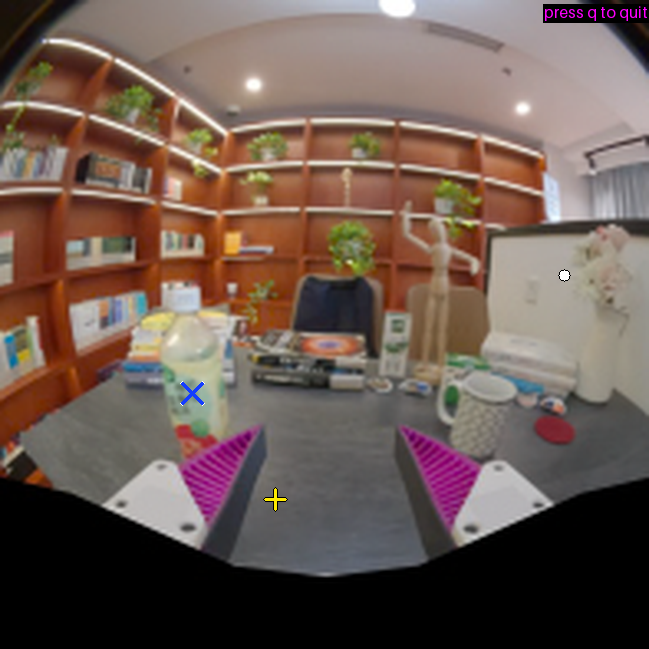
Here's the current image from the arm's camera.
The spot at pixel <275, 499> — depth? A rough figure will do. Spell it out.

twenty-six centimetres

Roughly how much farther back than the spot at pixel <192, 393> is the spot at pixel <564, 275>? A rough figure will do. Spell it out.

forty centimetres

